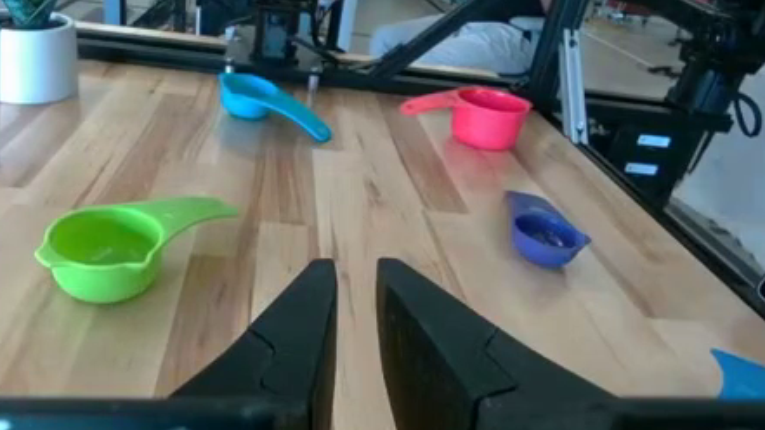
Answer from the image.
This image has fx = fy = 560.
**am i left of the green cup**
No

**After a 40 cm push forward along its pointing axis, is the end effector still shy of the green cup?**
No

